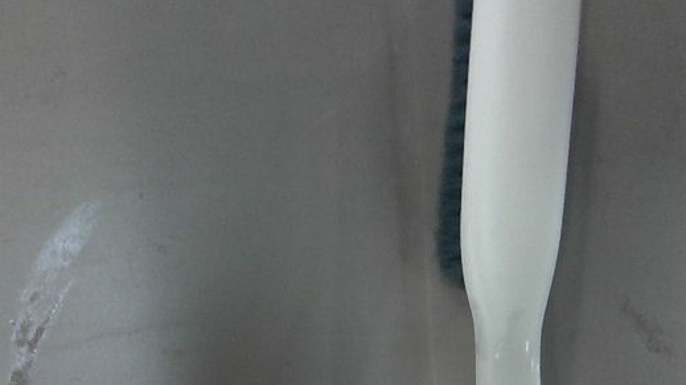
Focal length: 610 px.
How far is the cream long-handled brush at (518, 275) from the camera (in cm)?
22.2
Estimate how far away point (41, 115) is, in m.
0.255
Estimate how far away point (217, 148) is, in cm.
26.1
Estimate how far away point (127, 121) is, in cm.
25.7
